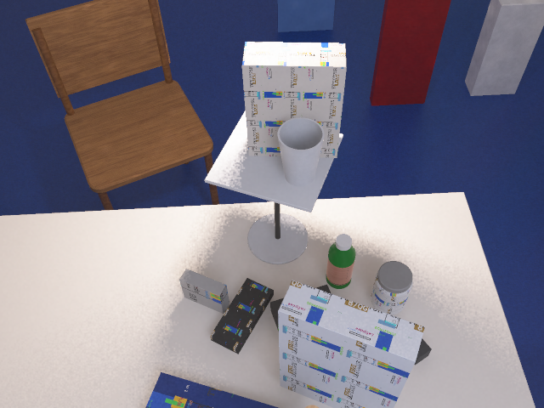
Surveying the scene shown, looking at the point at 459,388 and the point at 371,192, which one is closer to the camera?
the point at 459,388

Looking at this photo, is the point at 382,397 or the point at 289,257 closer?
the point at 382,397

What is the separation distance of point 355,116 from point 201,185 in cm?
81.6

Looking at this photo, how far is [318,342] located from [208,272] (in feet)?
1.37

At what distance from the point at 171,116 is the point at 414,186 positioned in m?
1.07

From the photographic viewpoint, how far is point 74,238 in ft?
4.04

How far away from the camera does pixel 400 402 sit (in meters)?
1.00

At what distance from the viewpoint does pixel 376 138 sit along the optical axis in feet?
8.42

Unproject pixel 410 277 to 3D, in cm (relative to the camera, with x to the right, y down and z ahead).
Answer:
(25.7, 13.7, 103.9)

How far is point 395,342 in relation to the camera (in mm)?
751

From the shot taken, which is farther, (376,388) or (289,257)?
(289,257)

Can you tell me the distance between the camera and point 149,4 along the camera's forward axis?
1865mm

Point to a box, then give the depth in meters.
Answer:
(205, 291), 1.066 meters

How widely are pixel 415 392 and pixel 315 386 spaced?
0.645 feet

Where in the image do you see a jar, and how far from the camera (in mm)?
(392, 287), 1027 mm

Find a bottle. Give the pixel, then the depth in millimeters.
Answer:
(340,262), 1064 millimeters

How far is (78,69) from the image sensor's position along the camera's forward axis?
1.93 metres

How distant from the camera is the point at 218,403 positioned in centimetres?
98.4

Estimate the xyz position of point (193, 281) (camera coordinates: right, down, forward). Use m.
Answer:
(-0.151, 0.150, 1.075)

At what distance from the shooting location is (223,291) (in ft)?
3.51
